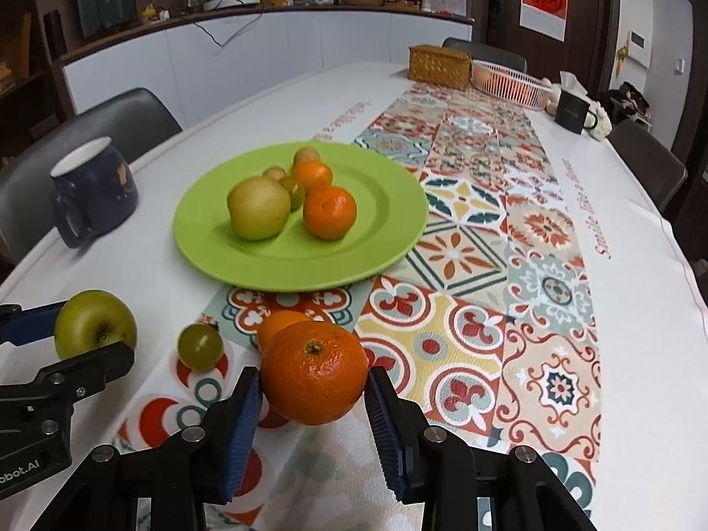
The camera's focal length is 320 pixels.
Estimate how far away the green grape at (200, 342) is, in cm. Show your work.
Real size ≈ 2.9 cm
Edges: (200, 322), (200, 373)
Size in pixels = 373 - 322 = 51 px
Distance = focal length × real size / size in pixels = 320 × 2.9 / 51 = 18.2 cm
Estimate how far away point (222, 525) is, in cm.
12.2
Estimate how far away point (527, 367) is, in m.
0.167
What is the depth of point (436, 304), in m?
0.205
